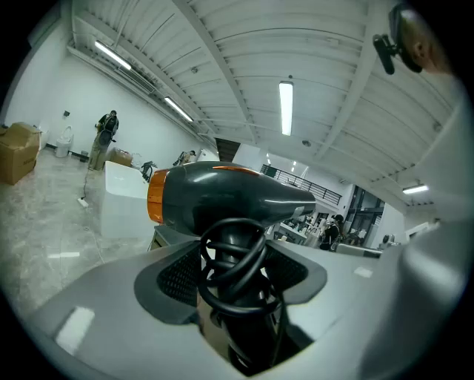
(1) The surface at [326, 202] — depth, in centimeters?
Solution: 711 centimeters
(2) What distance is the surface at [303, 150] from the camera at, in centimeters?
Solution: 301 centimeters
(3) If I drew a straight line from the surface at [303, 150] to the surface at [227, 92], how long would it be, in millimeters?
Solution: 2683 millimeters
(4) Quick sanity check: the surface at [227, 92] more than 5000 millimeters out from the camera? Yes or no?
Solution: No
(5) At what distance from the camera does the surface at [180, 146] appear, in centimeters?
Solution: 477 centimeters
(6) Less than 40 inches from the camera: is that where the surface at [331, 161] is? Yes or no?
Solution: No
